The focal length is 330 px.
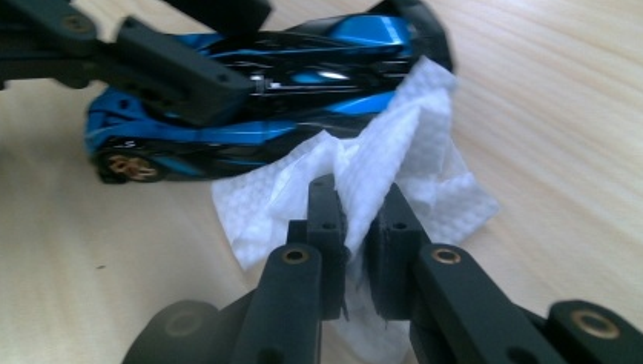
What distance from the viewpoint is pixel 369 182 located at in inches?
2.85

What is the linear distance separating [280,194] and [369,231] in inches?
1.41

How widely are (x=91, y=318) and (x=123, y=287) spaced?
0.042 feet

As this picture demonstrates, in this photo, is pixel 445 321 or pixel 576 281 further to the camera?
pixel 576 281

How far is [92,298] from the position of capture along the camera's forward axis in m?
0.11

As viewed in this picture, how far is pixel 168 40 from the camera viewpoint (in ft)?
0.32

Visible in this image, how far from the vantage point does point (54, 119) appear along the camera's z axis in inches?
6.51

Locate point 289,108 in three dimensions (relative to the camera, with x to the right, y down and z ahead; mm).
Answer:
(-11, -26, 118)

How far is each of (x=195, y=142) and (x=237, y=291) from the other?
0.05 m

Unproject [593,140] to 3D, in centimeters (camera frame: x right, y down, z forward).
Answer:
(9.9, -1.5, 12.1)

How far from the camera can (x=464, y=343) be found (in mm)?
45

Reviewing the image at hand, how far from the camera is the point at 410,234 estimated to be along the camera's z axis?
0.207 feet

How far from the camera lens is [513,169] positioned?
0.12m

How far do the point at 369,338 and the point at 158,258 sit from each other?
0.08 m

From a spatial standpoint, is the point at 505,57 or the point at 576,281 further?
the point at 505,57

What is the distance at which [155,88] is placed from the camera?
0.10 m

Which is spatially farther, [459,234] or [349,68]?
[349,68]
